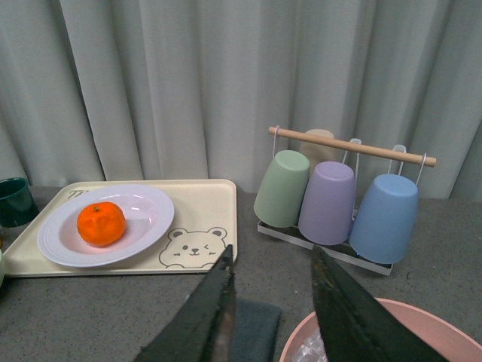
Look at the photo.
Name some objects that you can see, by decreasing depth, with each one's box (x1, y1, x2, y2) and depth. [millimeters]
- white plate: [38, 184, 174, 268]; 586 mm
- cream bear tray: [4, 179, 237, 278]; 567 mm
- green cup: [0, 177, 38, 228]; 561 mm
- beige cup: [299, 129, 337, 174]; 519 mm
- cup drying rack: [258, 126, 437, 276]; 482 mm
- orange fruit: [77, 201, 127, 247]; 479 mm
- green cup: [254, 150, 310, 228]; 452 mm
- purple cup: [298, 161, 355, 245]; 416 mm
- blue cup: [349, 174, 418, 264]; 381 mm
- dark gray cloth: [229, 299, 282, 362]; 366 mm
- pink bowl: [280, 298, 482, 362]; 274 mm

